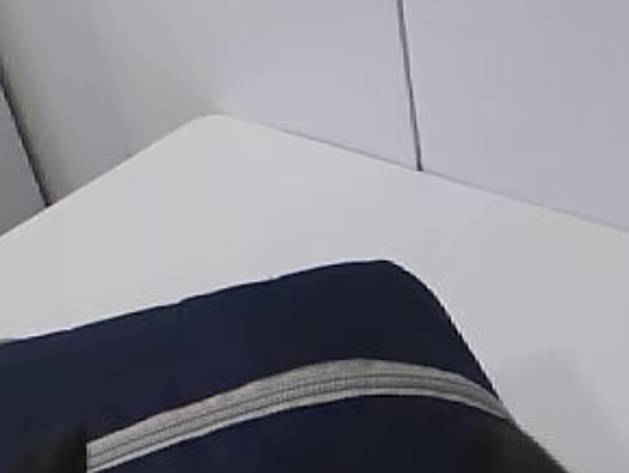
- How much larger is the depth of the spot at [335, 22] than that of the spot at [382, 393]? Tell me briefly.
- 19.6 inches, approximately.
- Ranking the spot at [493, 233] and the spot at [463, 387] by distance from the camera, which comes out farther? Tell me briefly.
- The spot at [493, 233] sits farther back.
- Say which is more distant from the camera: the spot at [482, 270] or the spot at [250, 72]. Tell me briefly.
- It's the spot at [250, 72].
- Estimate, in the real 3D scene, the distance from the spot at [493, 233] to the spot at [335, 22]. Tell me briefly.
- Around 8.3 inches, point to point.
